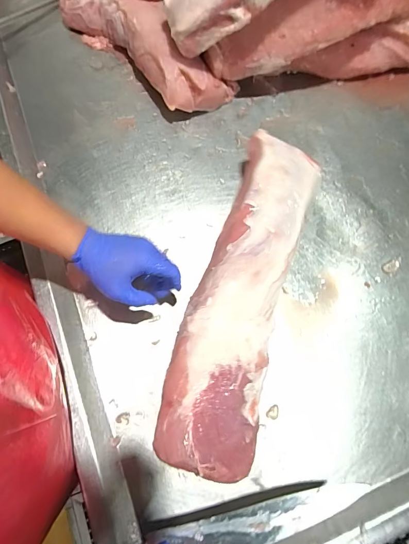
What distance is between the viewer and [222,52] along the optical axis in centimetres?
58.4

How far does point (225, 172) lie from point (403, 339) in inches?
15.69

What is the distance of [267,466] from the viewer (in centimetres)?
46.5

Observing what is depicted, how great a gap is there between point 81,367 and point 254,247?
0.998 feet

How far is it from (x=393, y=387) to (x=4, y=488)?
493 mm

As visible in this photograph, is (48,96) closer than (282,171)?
No

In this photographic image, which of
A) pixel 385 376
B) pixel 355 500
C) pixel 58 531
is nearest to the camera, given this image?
pixel 355 500

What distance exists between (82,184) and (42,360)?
0.330 m

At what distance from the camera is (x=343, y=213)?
58.4cm

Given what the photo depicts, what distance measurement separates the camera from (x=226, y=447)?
1.399ft

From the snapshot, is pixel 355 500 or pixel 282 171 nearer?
pixel 355 500

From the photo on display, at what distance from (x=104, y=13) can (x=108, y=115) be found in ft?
0.678

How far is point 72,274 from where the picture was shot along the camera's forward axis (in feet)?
1.693

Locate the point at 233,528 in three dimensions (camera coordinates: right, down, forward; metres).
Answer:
(0.031, 0.272, 0.354)

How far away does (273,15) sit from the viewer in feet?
1.835

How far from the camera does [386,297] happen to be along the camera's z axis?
0.534 meters

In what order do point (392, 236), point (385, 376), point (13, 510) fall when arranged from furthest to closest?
point (392, 236)
point (385, 376)
point (13, 510)

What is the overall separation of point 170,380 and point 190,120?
18.74 inches

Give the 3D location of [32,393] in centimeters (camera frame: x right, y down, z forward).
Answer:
(-16.5, 11.7, 32.2)

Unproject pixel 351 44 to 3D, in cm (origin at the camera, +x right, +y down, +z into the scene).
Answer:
(27.8, -43.0, 63.3)

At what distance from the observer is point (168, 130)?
62.4 centimetres

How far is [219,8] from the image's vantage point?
20.22 inches
